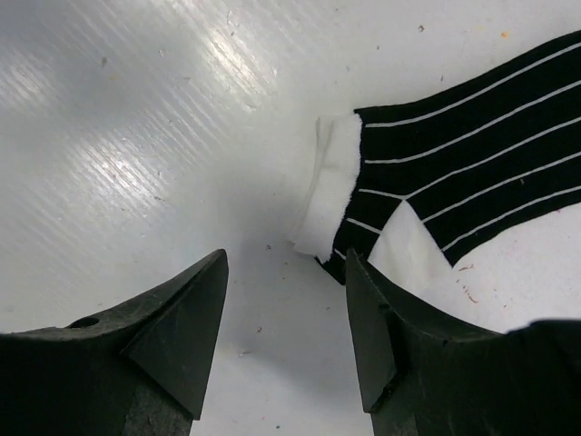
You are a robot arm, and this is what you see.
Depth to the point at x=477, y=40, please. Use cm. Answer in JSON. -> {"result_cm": 17.2}
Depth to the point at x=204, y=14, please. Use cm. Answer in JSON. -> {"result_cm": 15.3}
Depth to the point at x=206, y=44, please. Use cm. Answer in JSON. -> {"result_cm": 15.5}
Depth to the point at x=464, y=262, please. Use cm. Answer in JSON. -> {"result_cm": 19.1}
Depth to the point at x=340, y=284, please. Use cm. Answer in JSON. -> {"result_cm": 18.3}
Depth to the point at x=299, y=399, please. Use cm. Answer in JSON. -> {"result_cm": 19.1}
